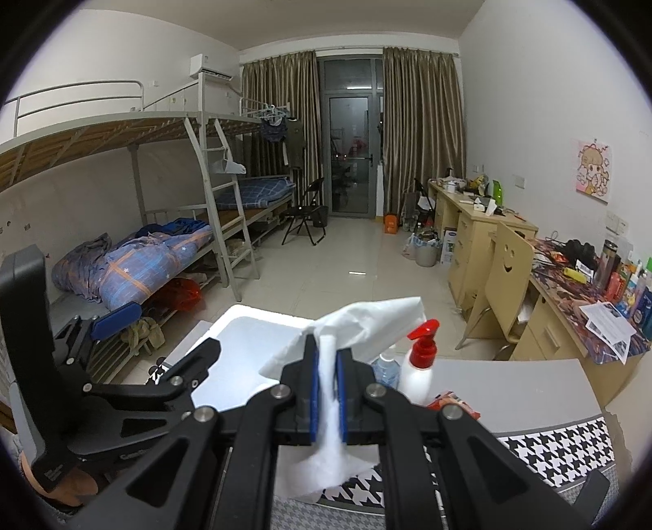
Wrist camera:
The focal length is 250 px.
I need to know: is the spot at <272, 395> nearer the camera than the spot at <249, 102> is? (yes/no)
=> Yes.
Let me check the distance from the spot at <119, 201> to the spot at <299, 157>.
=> 2.45 metres.
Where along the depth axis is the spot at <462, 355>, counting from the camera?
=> 1.34 metres.
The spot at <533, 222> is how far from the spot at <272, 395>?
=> 2.07 metres.
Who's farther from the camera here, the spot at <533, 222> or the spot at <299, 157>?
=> The spot at <299, 157>.
